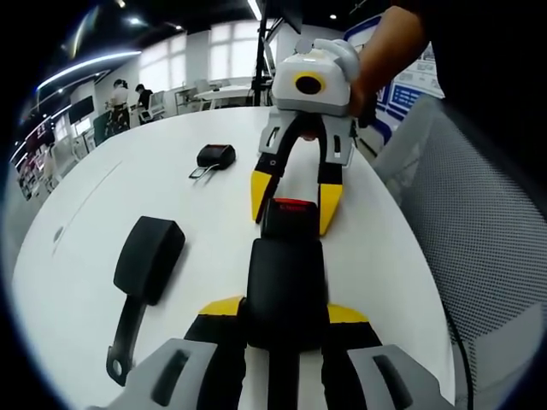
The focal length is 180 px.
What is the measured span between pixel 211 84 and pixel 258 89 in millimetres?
3342

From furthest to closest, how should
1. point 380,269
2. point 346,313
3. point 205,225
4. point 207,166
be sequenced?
point 207,166, point 205,225, point 380,269, point 346,313

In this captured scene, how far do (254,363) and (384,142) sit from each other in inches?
97.69

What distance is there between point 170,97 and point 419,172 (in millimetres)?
4704

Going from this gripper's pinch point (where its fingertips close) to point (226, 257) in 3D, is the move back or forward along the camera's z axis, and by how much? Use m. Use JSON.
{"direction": "forward", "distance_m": 0.034}

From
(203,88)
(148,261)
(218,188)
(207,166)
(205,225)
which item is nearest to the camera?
(148,261)

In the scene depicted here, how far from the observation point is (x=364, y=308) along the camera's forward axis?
12.0cm

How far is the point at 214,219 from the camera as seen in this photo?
0.18m

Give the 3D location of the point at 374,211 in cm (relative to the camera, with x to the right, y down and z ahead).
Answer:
(11.3, -1.1, 20.1)

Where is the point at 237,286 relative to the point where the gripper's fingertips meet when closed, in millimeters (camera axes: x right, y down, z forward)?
(-39, -7, 16)

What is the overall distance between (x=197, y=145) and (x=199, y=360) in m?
0.37

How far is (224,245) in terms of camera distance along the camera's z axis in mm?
158

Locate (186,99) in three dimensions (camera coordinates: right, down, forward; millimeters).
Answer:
(-2175, -2754, 3013)

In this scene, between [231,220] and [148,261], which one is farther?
[231,220]

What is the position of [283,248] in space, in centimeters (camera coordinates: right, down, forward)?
(0.1, 1.9, 11.9)

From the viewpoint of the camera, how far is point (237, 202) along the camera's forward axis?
0.20 m

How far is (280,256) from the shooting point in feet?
0.38

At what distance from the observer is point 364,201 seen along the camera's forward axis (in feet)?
0.70

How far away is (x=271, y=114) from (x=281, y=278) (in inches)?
6.73

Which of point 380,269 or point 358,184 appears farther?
point 358,184

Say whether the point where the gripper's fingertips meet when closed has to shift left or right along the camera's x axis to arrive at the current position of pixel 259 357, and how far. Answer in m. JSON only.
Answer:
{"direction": "left", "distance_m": 0.019}

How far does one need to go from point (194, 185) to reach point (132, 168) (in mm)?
206

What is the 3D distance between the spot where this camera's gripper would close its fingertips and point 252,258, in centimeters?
4.1

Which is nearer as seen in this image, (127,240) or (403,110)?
(127,240)

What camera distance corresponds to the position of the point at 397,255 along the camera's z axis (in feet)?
0.51

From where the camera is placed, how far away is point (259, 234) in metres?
0.17

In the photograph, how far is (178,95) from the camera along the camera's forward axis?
2876 mm
